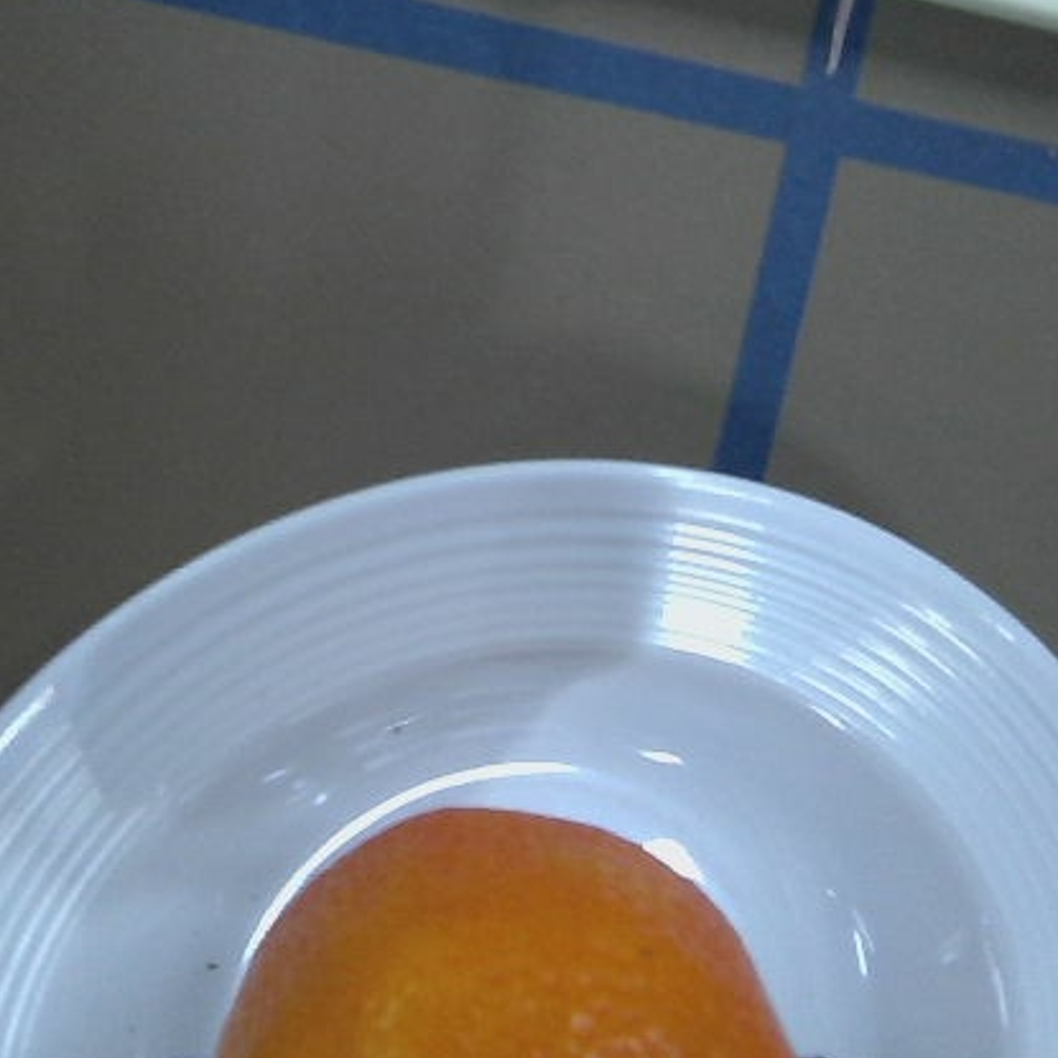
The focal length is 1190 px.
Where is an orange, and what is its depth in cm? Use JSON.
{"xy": [478, 939], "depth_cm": 13.8}
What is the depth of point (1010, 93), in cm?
20.8
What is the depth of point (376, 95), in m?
0.20
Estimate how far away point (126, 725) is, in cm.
17.2
